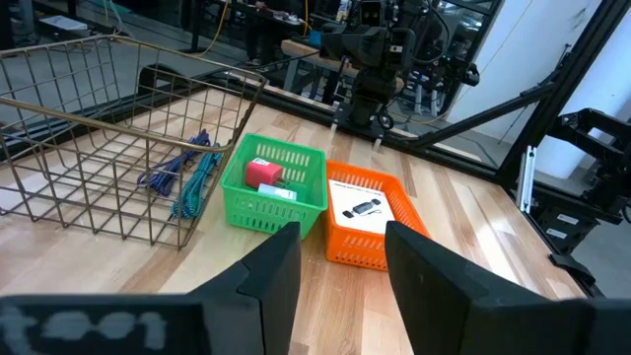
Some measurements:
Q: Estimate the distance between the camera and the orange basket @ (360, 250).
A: 34.6 centimeters
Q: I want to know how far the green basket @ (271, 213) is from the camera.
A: 34.4 centimeters
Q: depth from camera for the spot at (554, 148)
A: 401.4 centimeters
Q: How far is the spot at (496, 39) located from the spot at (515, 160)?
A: 389.9 centimeters
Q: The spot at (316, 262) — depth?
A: 35.1 centimeters
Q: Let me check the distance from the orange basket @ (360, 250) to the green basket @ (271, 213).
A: 10.4 centimeters
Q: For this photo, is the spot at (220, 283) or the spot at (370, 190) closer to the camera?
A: the spot at (220, 283)
